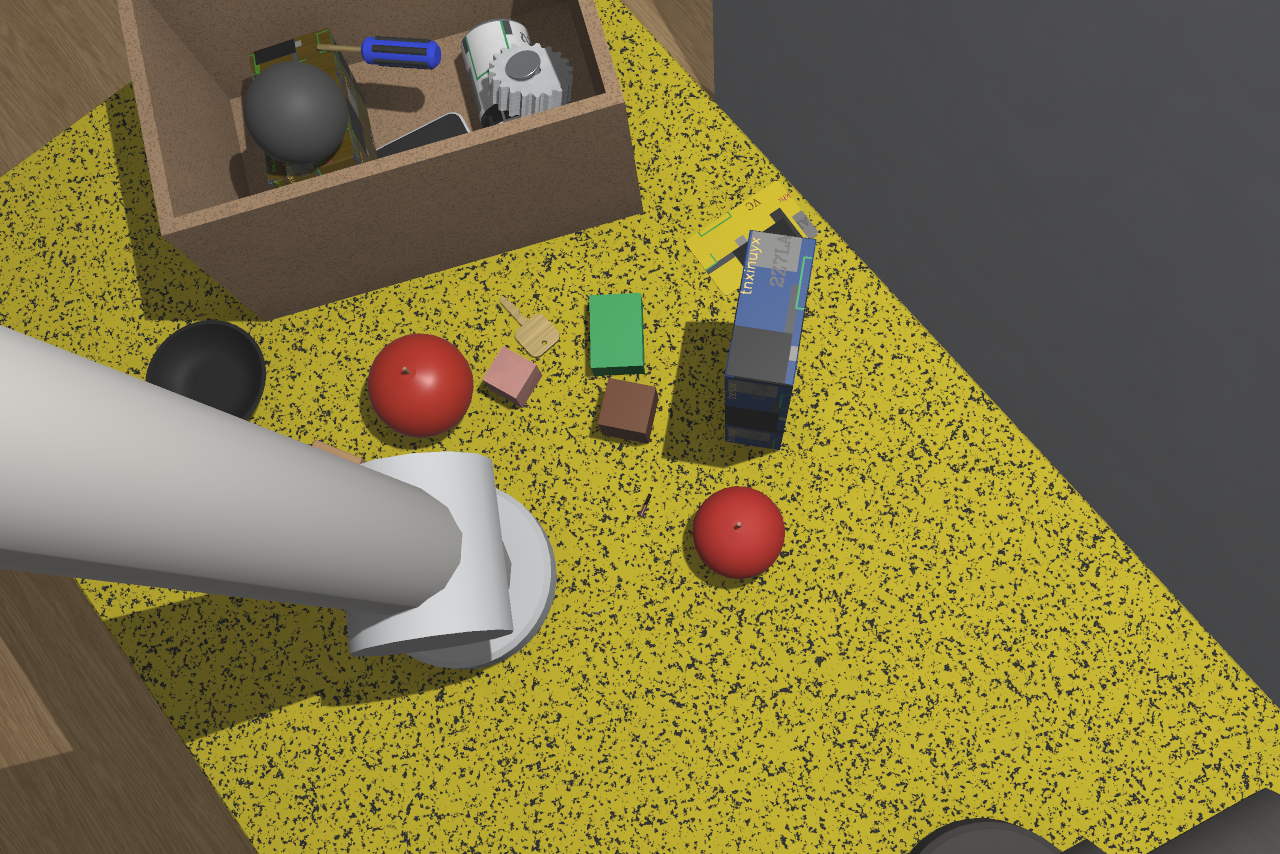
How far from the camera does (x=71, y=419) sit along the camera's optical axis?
1.187 feet

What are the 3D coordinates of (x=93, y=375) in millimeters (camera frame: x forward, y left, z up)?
(385, 178, 17)

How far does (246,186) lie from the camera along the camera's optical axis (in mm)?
918

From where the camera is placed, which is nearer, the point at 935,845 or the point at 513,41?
the point at 935,845

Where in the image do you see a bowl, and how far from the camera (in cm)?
(211, 366), 89.0 cm

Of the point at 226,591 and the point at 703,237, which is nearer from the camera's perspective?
the point at 226,591

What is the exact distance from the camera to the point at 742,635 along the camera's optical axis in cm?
82.1

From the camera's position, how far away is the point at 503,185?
0.794m

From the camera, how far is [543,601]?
803mm

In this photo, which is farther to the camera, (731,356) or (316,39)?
(316,39)

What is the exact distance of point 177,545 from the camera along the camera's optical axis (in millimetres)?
428

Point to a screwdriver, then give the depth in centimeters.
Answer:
[394, 52], 83.5 centimeters

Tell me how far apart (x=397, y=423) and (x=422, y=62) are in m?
0.256

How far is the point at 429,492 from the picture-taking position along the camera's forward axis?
0.681 meters

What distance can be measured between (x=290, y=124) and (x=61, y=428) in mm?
447

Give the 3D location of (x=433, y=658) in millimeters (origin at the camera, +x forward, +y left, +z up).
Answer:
(797, 139, -156)

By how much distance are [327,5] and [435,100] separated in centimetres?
10.7

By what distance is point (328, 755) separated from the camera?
82.2 centimetres

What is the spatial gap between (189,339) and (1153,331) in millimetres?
881
